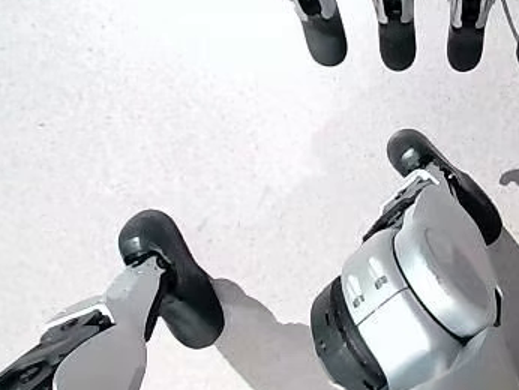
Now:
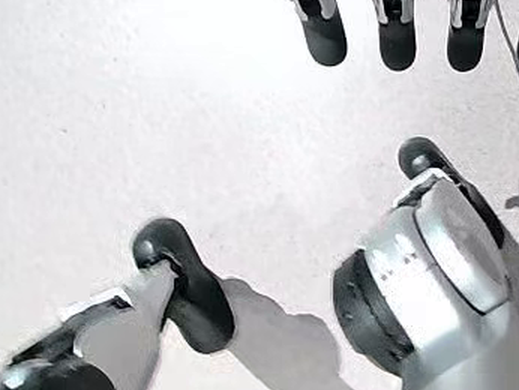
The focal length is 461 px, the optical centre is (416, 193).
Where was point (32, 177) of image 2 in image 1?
[10, 173]
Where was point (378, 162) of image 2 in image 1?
[369, 153]
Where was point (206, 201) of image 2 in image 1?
[191, 196]
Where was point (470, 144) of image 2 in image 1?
[461, 134]
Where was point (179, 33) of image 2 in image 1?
[156, 21]
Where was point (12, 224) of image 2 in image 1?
out of view
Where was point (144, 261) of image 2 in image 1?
[131, 257]
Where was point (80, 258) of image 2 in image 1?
[64, 255]
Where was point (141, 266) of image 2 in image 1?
[128, 261]
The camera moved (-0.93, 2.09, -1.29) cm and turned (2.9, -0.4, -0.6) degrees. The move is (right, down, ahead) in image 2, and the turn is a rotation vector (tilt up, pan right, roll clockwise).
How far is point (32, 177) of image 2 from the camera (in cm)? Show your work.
Same point in image 1: (10, 173)
Lens distortion: too large to triangulate
Depth by eye ≈ 63.2 cm
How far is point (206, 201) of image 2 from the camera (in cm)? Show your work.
Same point in image 1: (191, 196)
Lens distortion: small
Without the rotation = (191, 196) rotated by (-2.9, 0.4, 0.6) degrees = (195, 217)
Parallax in y = 217 - 201 = 16 px
Pixels from centre = 217 - 193 = 24 px
Depth = (focal length * move down - pixels from centre * move ahead) / parallax = (461 * 2.09 - 24 * (-1.29)) / 16 = (963.49 - (-30.96)) / 16 = 994.45 / 16 = 62.2 cm
